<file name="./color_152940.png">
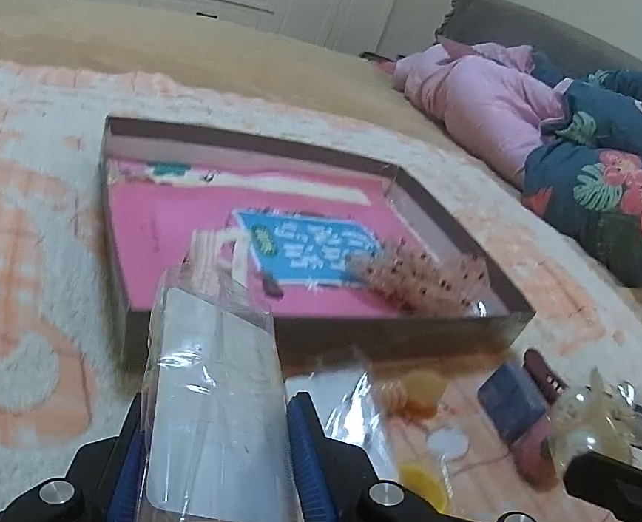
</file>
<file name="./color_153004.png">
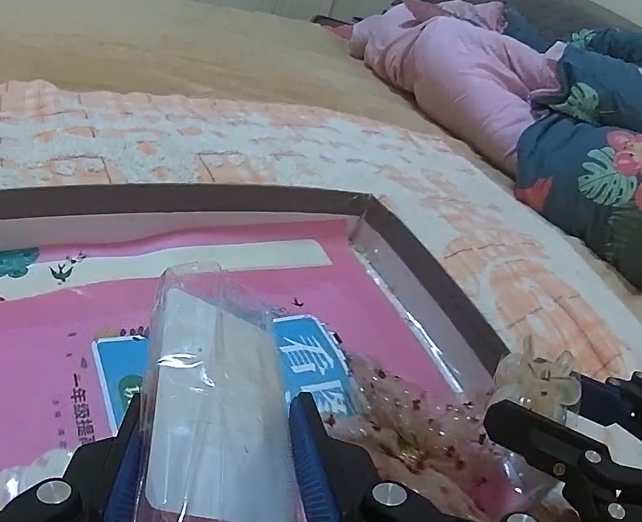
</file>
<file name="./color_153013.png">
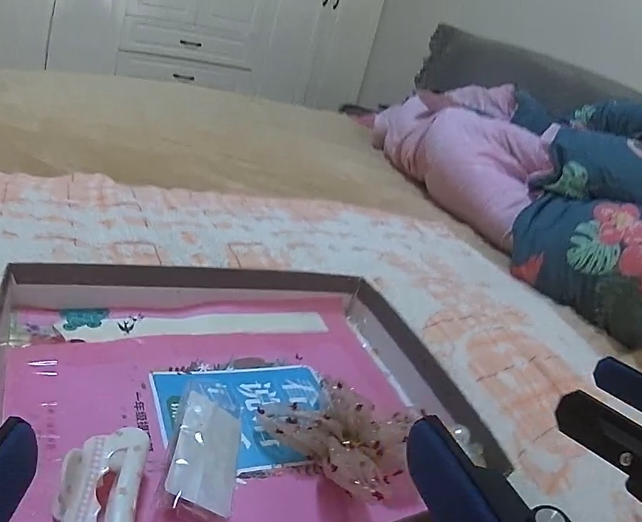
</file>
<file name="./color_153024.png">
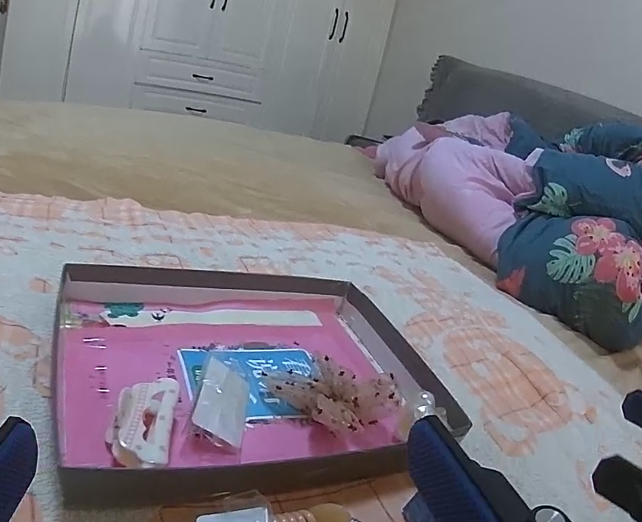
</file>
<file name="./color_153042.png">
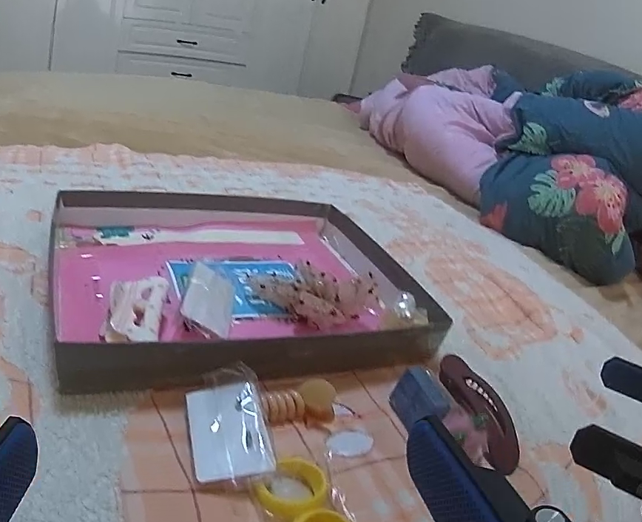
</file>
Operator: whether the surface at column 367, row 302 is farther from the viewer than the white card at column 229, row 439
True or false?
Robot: True
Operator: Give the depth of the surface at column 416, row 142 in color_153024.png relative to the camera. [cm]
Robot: 131.8 centimetres
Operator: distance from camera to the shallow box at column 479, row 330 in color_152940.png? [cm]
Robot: 29.8 centimetres
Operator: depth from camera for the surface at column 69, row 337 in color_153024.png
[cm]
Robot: 32.0 centimetres
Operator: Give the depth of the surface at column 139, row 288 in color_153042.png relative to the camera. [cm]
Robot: 29.2 centimetres
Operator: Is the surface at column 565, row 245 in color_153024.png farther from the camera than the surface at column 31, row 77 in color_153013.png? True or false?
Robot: False
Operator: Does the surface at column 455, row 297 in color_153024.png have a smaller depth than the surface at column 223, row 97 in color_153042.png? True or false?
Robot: True
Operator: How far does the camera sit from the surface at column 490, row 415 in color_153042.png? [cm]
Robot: 29.7 centimetres
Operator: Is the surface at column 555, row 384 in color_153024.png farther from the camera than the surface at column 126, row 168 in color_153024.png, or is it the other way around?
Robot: The surface at column 126, row 168 in color_153024.png
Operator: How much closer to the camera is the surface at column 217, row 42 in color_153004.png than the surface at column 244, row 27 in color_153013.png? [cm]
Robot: 159.5 centimetres
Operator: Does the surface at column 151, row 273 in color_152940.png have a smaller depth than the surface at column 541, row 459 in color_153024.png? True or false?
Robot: True
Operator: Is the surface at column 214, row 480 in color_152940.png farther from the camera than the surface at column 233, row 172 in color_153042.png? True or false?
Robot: False
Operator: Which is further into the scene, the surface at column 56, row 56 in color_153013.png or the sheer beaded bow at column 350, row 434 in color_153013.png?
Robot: The surface at column 56, row 56 in color_153013.png
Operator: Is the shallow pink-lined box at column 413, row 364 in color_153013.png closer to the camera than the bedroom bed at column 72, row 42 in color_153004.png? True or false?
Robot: True
